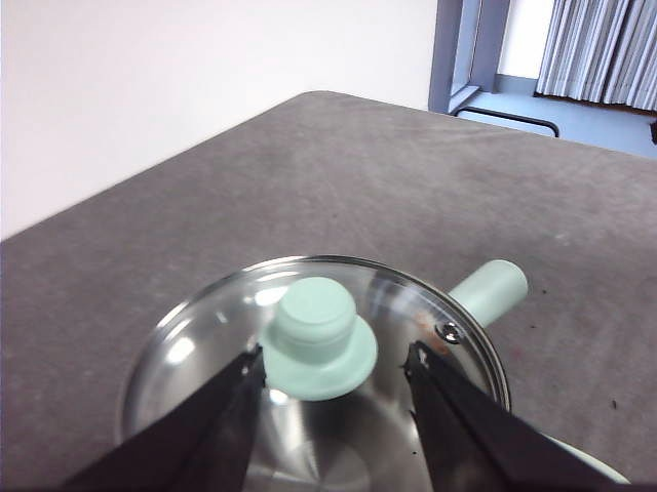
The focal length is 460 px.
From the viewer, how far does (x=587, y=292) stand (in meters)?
0.46

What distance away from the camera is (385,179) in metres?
0.63

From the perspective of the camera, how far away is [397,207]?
0.58m

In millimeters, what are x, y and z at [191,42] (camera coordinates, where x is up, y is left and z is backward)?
(285, 202, -654)

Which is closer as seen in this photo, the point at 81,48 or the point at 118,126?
the point at 81,48

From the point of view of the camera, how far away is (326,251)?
507mm

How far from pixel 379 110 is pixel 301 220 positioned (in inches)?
14.78

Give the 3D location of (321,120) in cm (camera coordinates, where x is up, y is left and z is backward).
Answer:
(21.7, 2.5, -79.9)

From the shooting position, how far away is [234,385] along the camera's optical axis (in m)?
0.10

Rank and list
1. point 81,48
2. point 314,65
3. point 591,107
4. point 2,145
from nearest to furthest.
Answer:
point 2,145, point 81,48, point 314,65, point 591,107

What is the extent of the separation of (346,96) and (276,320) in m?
0.78

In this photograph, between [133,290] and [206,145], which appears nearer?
[133,290]

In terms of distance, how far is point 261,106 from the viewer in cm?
82.1

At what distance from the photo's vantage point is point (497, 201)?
58.7cm

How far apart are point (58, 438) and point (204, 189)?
1.157 ft

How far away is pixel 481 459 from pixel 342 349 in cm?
10.8

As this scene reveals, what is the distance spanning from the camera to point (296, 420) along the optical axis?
0.844 feet
